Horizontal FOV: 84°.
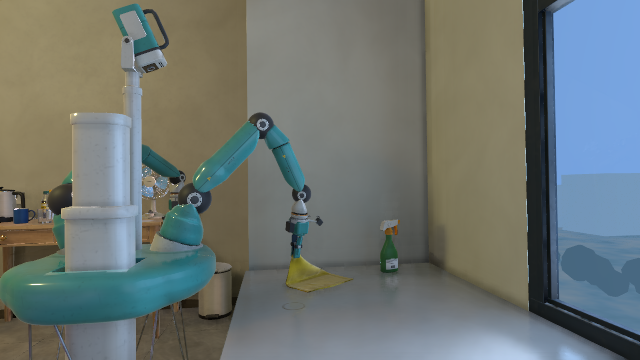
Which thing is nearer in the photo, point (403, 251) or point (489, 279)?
point (489, 279)

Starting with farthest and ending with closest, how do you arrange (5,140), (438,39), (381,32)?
(5,140) → (381,32) → (438,39)

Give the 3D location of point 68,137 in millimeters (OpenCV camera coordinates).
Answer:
(-1975, -334, 2807)

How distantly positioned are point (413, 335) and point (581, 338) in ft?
1.326

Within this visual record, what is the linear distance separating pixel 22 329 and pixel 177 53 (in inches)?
91.22

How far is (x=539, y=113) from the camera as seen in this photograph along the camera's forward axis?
1.012m

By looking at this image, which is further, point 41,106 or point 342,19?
point 41,106

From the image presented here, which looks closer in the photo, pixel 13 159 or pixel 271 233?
pixel 271 233

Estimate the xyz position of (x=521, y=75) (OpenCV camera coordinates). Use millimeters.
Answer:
(610, -316, 1082)

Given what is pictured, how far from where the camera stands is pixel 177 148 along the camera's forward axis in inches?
114.91

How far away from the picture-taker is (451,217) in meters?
1.510

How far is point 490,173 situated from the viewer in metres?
1.239

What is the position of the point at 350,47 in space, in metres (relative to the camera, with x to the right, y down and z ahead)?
(0.144, -0.627, 1.692)

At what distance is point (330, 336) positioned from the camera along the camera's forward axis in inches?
35.55

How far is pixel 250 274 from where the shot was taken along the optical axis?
154.1cm

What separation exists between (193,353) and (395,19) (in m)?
2.153

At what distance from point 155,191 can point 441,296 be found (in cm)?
219.9

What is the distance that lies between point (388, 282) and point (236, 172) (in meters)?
1.916

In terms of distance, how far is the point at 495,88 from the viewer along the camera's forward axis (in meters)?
1.207

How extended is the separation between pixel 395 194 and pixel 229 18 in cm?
221.5

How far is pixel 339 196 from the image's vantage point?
1.675m

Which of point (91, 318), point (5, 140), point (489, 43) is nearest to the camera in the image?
point (91, 318)

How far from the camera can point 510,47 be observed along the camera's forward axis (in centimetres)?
113.0
